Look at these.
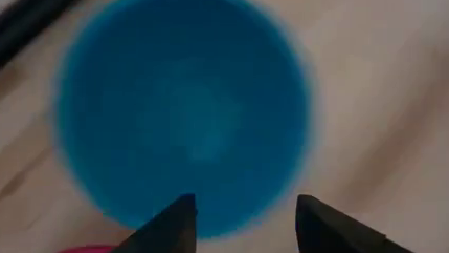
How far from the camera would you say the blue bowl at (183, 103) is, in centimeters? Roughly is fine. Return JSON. {"value_cm": 25}
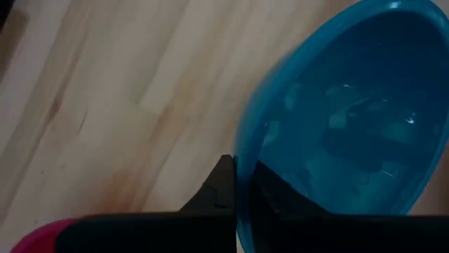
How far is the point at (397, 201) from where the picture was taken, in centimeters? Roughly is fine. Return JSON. {"value_cm": 15}
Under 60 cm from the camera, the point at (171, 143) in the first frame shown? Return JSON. {"value": true}
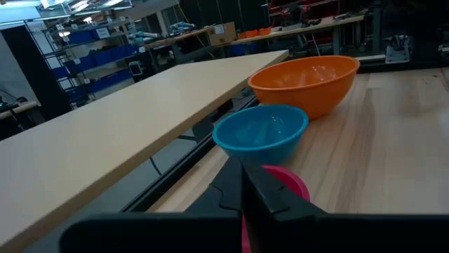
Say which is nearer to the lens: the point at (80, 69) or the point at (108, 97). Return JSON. {"value": "point at (108, 97)"}
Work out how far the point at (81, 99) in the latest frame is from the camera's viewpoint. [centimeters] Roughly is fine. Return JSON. {"value_cm": 387}
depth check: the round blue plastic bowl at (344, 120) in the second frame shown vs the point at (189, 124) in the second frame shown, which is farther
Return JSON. {"value": "point at (189, 124) in the second frame shown"}
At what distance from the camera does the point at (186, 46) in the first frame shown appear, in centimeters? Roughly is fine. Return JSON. {"value_cm": 24}
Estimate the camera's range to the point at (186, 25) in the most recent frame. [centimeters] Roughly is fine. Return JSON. {"value_cm": 358}
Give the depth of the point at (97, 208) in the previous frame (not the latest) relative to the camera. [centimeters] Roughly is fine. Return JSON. {"value_cm": 23}
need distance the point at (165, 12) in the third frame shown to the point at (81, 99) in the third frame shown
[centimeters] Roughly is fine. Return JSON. {"value_cm": 236}
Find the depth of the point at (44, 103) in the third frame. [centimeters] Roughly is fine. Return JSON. {"value_cm": 220}
